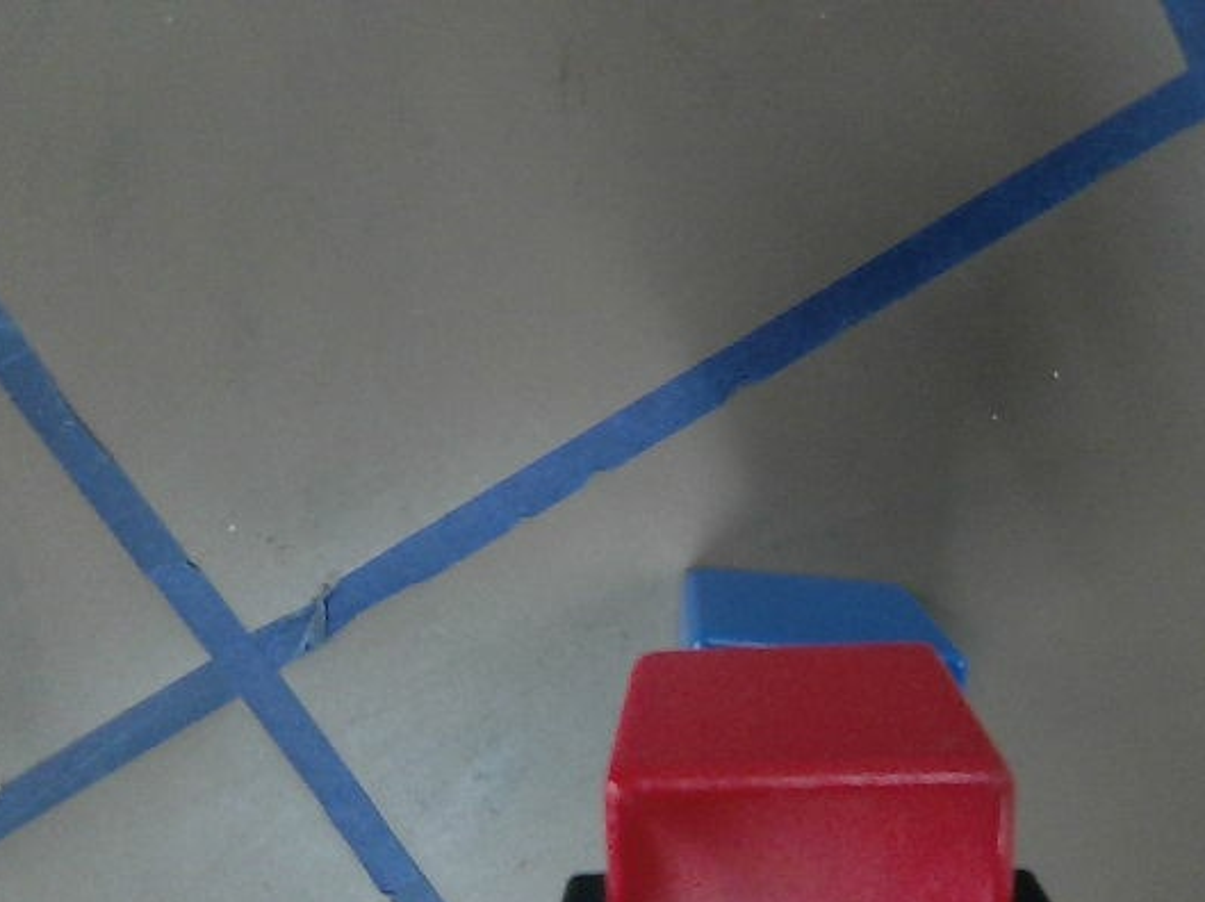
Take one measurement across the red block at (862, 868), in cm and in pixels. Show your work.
True size ≈ 4.9 cm
Edge pixels: (609, 868), (1010, 868)
Size in the image = 1010 - 609 = 401 px
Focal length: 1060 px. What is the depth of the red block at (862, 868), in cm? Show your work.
Depth = focal length · true size / size in the image = 1060 · 4.9 / 401 = 13.0 cm
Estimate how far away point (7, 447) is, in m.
0.216
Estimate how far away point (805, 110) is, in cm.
21.0
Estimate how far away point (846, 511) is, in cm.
22.9
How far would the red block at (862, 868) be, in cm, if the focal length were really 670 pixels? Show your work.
Depth = focal length · true size / size in the image = 670 · 4.9 / 401 = 8.2 cm
